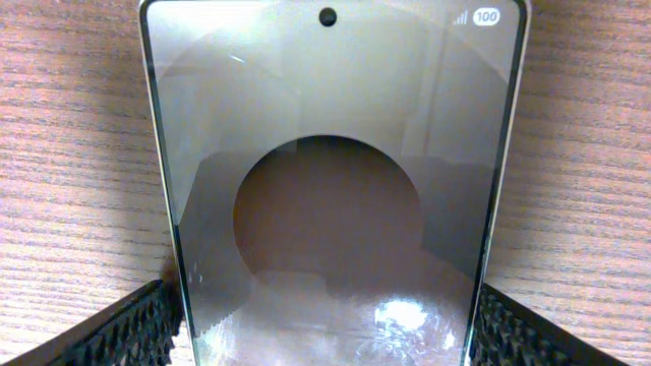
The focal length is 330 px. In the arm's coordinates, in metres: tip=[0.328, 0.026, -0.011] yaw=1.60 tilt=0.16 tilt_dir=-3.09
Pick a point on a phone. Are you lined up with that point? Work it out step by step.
Phone: at (333, 103)
Spot straight below the gripper: (324, 300)
Offset right in the picture: about 0.002 m
Offset up in the picture: about 0.056 m
Picture right, in the arm's axes = (cos(yaw), sin(yaw)) = (cos(1.60), sin(1.60)) = (-0.029, 1.000)
Picture up, in the arm's axes = (-sin(yaw), cos(yaw)) = (-1.000, -0.029)
Move = offset right * picture right + offset up * picture up = 0.002 * (-0.029, 1.000) + 0.056 * (-1.000, -0.029) = (-0.056, 0.000) m
Goal = tip + move = (0.328, 0.026) + (-0.056, 0.000) = (0.272, 0.026) m
Length of the move = sqrt((-0.056)^2 + 0.000^2) = 0.056 m
Lined up (within 0.02 m)? 0.056 >= 0.02, so no
